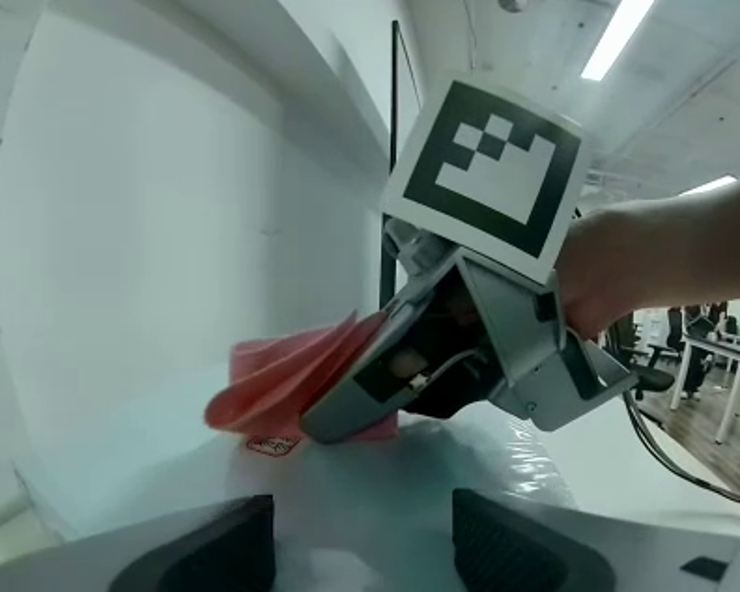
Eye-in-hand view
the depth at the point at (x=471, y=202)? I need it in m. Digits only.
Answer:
0.093
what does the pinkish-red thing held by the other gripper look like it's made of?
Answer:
it looks like some kind of soft fabric.
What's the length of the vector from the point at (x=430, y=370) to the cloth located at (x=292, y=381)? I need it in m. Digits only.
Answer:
0.072
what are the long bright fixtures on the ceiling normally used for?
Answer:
lighting up the room
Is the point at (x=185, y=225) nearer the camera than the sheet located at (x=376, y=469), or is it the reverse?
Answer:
sheet located at (x=376, y=469)
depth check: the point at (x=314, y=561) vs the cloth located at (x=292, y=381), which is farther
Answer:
cloth located at (x=292, y=381)
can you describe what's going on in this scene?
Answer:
someone's arm reaches in from the right, holding a grey gripper device with a black and white square marker on it. the device is pinching a folded pinkish-red cloth over a pale, shiny surface, with two dark gripper fingers at the bottom of the view. an office-like room with desks and chairs shows in the background on the right.
